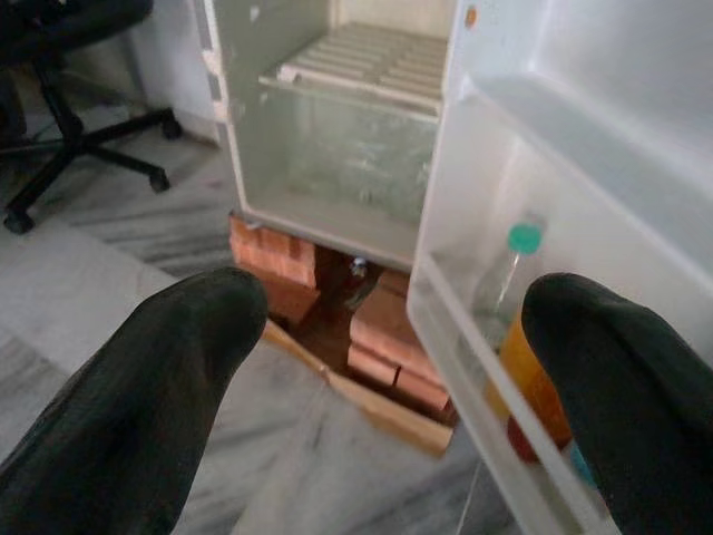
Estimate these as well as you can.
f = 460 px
**Question:** Pick the farther one: point column 458, row 367 or point column 312, row 233.
**Answer:** point column 312, row 233

**Question:** Now determine: point column 527, row 493 or point column 157, row 246, which is farther from the camera?
**Answer:** point column 157, row 246

**Question:** how much further is point column 134, row 273 than point column 370, row 171 from the cam
Give it in cm. Round it.
**Answer:** 22 centimetres

**Question:** Where along the depth axis is point column 153, row 264, counting from the camera? Give it in cm. Round it.
**Answer:** 102 centimetres

**Question:** how far between point column 527, row 493 and point column 157, row 246
Give it in cm. Round it.
**Answer:** 95 centimetres

